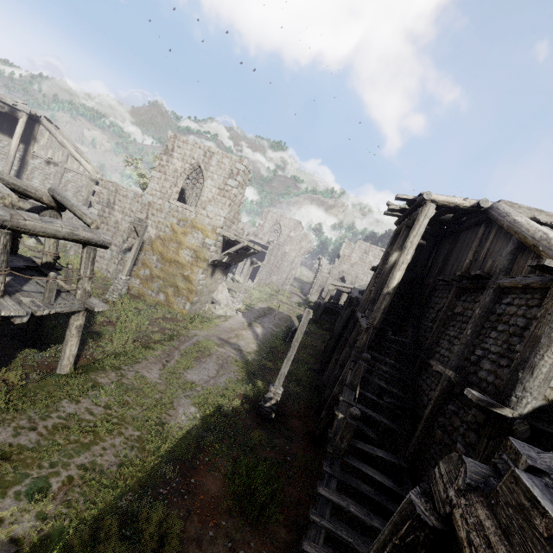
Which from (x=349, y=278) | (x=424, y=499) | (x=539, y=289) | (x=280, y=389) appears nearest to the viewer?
(x=424, y=499)

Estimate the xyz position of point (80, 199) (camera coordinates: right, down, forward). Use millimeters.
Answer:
(-17928, -7084, 25328)

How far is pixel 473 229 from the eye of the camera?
10898mm

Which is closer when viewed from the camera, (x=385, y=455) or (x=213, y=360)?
(x=385, y=455)

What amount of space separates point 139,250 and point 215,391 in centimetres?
1246

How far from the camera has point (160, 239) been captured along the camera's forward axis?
755 inches

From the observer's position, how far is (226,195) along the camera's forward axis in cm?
1859

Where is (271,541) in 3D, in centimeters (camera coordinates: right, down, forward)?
(-11, 633, 661)

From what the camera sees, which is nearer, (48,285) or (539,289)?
(539,289)

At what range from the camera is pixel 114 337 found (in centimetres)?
1284

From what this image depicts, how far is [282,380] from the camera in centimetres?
1151

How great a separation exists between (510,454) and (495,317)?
226 inches

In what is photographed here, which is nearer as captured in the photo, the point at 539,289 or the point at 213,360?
the point at 539,289

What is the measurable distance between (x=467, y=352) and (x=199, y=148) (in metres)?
18.8

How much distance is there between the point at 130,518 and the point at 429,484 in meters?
6.42

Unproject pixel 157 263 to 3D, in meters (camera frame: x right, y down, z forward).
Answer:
(-8.26, -0.93, 19.23)

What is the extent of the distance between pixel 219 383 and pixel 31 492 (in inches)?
284

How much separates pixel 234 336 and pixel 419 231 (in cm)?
1293

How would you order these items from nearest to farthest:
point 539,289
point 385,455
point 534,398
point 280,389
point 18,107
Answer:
point 534,398
point 539,289
point 385,455
point 280,389
point 18,107

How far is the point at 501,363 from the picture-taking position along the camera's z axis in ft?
20.0

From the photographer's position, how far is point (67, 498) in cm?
573

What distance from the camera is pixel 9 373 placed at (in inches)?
328

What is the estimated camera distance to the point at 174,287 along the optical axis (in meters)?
19.0
